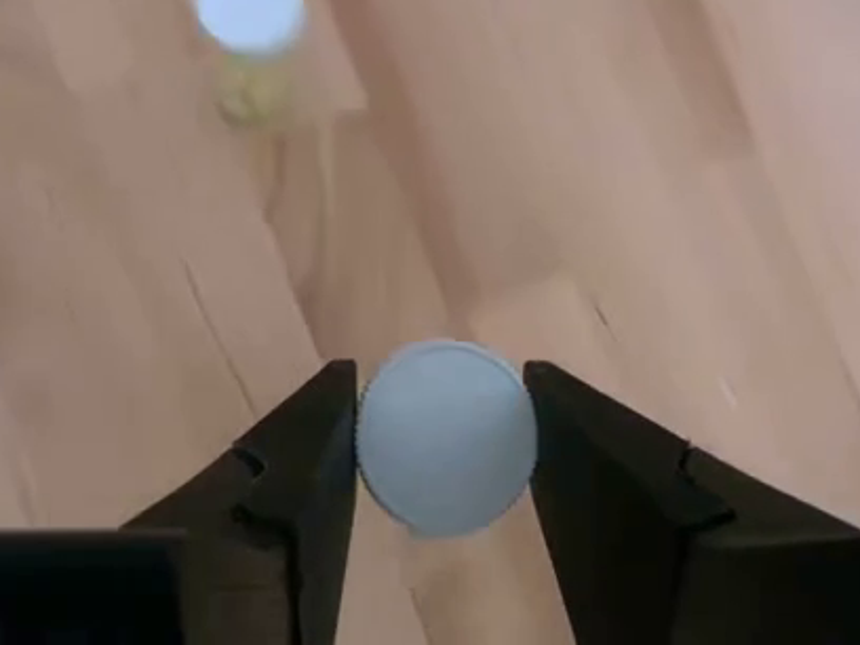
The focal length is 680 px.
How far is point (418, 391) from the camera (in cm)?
9.6
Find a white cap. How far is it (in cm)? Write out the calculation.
Location: (445, 435)
Endpoints: (446, 342), (446, 534)
Size in pixels = 534 - 342 = 192 px
Real size: about 2.7 cm
Depth = focal length * real size / size in pixels = 680 * 2.7 / 192 = 9.6 cm
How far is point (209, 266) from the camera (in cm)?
22.3
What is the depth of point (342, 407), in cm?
8.6
